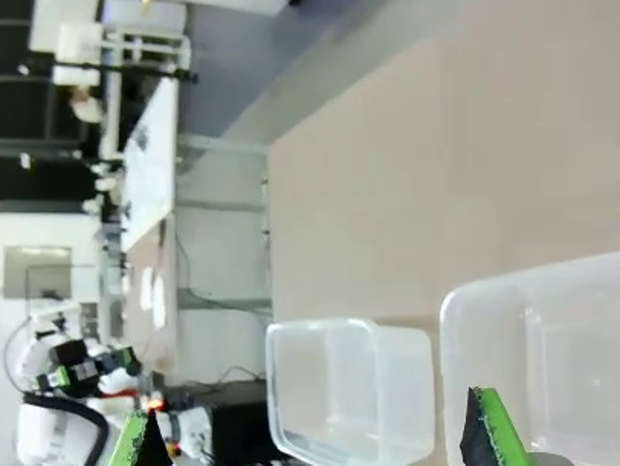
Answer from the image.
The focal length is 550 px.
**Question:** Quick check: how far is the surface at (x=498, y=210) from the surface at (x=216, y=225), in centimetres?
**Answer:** about 272 centimetres

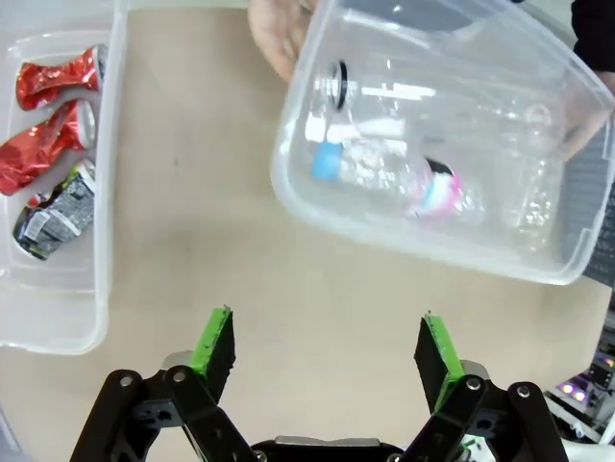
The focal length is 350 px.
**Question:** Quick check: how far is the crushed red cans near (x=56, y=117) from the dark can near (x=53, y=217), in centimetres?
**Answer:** about 10 centimetres

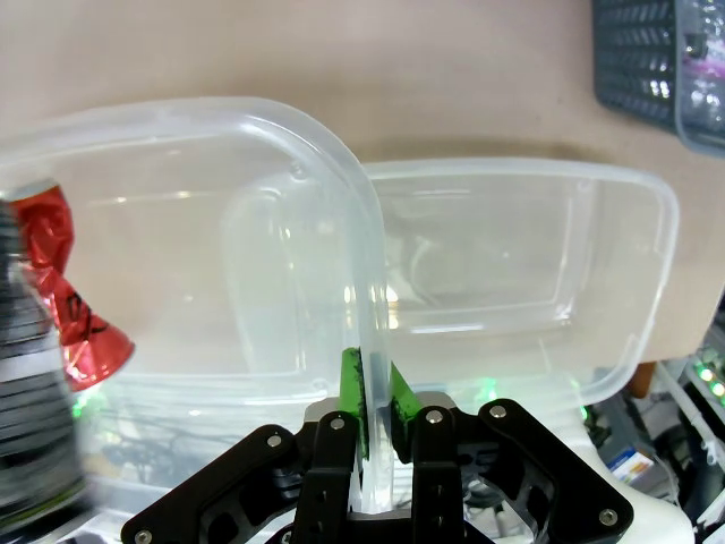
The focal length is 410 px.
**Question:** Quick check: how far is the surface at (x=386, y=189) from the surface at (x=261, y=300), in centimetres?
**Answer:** about 14 centimetres

